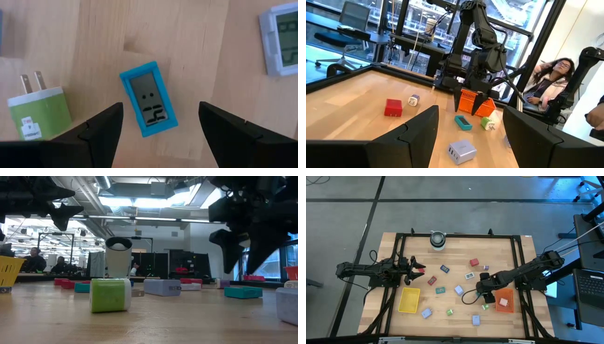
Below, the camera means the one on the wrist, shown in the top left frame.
how far is the lavender-framed display block at pixel 281,37 in front of gripper along the direction its pointing
1: 9.2 cm
2: 33.9 cm
3: 4.8 cm
4: 17.7 cm
Answer: 3
Determine the lateral and vertical displacement of the end effector required to align it with the lavender-framed display block at pixel 281,37 in the gripper's own frame.
1: right 11.2 cm, up 4.7 cm
2: left 11.2 cm, down 4.7 cm
3: left 11.2 cm, up 4.7 cm
4: right 11.2 cm, down 4.7 cm
Answer: 1
